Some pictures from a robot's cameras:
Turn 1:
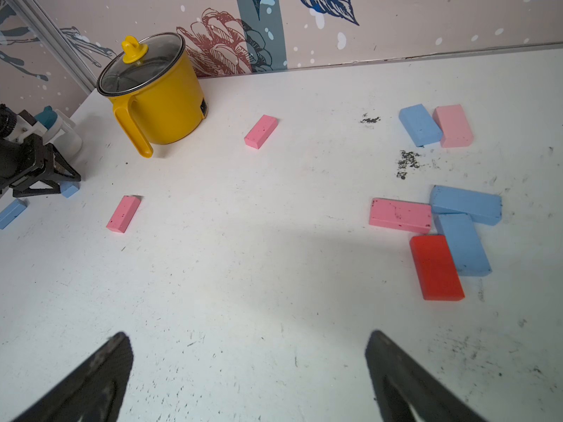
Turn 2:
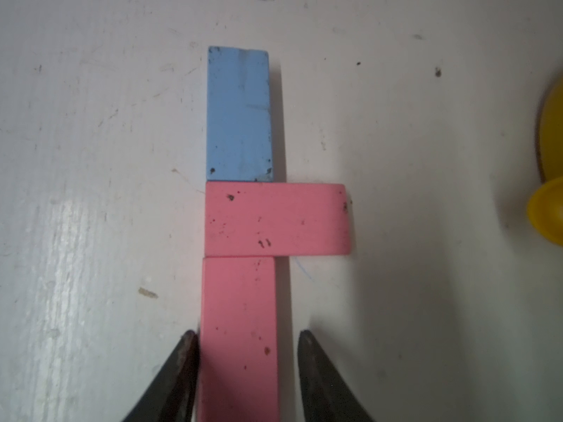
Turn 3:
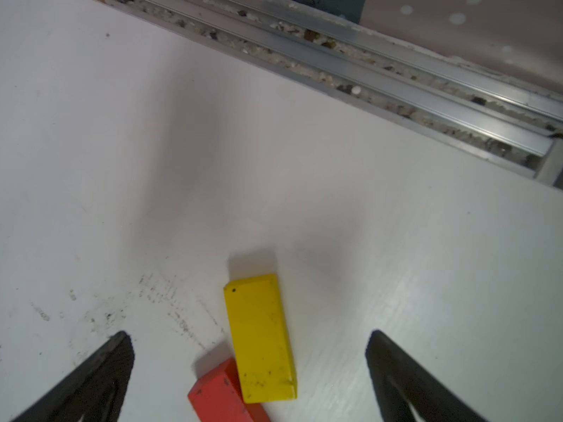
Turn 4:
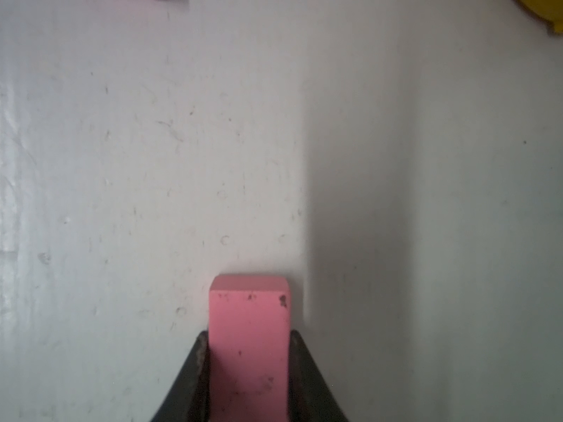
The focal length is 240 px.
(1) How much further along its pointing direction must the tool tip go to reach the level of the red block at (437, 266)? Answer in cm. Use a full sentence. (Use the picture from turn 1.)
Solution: The remaining forward travel before the fingers are even with the red block at (437, 266) is 12.9 cm.
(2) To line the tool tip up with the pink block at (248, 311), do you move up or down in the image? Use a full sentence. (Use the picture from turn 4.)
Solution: Aiming the end effector at the pink block at (248, 311) requires, in the camera image, a move up.
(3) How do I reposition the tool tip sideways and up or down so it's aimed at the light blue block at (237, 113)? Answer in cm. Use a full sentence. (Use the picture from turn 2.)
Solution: Depth aside, aligning with the light blue block at (237, 113) needs a move of 0.6 cm left and 7.6 cm up.
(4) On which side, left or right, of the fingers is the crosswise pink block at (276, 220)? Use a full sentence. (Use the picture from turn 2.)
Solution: With respect to the fingers, the crosswise pink block at (276, 220) is located on the right.
